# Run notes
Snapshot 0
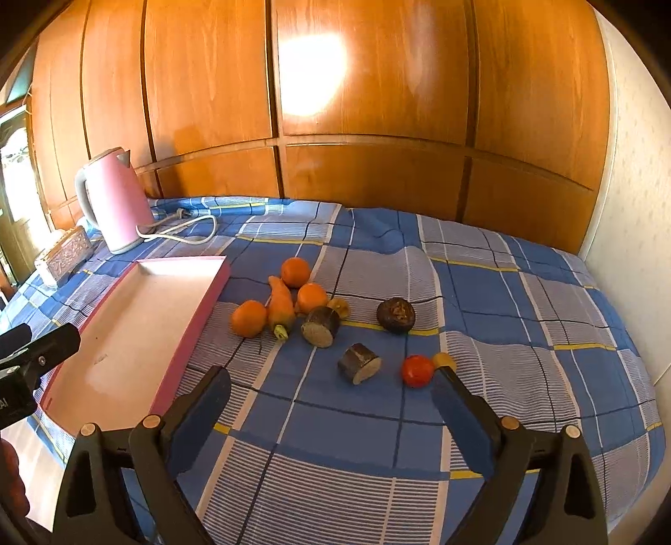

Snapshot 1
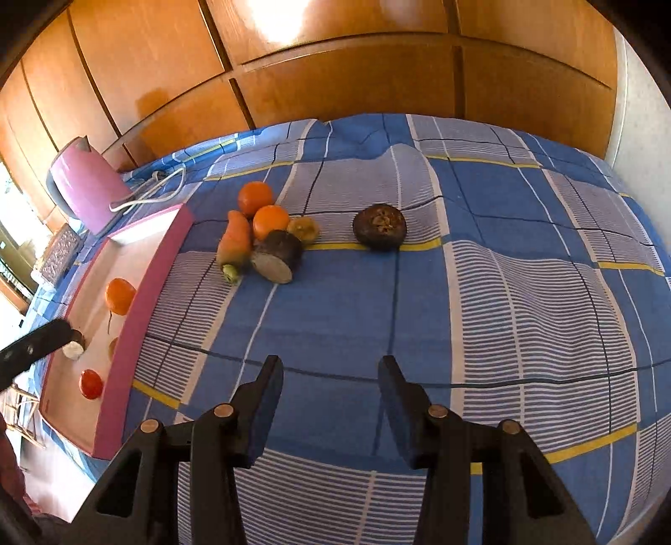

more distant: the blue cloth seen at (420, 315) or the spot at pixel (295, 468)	The blue cloth seen at (420, 315).
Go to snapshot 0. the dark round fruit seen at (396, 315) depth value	26.8 centimetres.
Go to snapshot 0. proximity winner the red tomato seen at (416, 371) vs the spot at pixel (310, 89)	The red tomato seen at (416, 371).
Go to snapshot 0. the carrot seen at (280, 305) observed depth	27.7 centimetres.
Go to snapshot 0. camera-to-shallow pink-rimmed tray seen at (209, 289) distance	29.3 centimetres.
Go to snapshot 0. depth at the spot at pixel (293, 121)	43.3 centimetres.
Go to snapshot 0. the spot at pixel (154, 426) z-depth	6.0 centimetres.
